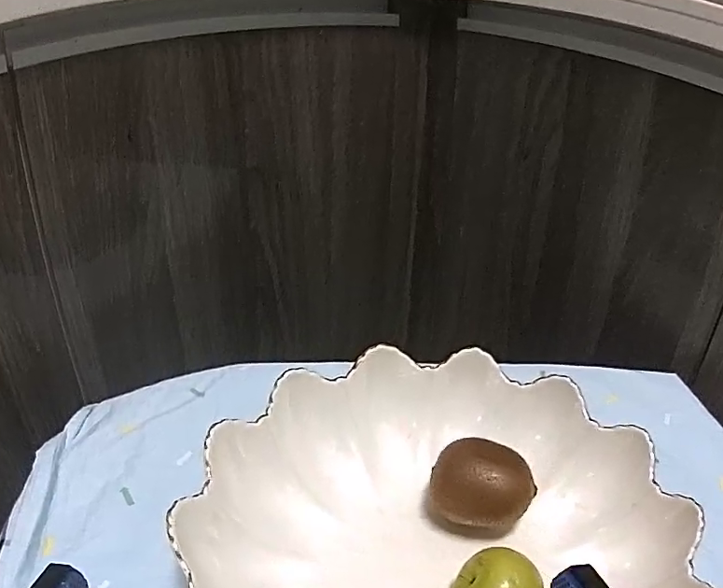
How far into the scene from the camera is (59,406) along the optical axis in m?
0.460

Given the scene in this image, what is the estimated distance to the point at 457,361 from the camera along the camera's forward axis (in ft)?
1.219

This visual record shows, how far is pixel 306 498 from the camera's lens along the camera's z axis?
12.72 inches

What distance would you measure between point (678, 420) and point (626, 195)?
0.213m

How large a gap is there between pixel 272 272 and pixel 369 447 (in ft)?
0.925

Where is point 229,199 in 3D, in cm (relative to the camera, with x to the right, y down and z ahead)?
(-12.0, -9.0, 52.0)

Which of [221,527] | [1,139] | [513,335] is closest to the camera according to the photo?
[221,527]

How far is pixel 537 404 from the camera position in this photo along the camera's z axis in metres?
0.356

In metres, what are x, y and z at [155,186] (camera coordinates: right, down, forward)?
(-0.170, -0.096, 0.458)

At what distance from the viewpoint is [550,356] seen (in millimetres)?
628

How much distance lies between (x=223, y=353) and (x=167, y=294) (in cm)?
10.5

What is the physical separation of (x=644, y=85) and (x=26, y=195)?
521 millimetres

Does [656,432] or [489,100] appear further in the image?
[489,100]

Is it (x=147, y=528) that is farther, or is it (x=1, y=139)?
(x=1, y=139)

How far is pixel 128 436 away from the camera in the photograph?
37.9 centimetres

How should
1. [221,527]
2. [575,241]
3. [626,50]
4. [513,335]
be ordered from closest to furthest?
[221,527] < [626,50] < [575,241] < [513,335]

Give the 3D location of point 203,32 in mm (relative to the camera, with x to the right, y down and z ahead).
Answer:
(-124, -224, 432)

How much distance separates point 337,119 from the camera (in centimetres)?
57.1

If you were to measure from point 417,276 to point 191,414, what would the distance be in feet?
1.365

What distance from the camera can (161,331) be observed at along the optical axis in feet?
1.698

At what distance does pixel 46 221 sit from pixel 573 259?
0.494m

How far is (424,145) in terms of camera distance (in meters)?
0.671
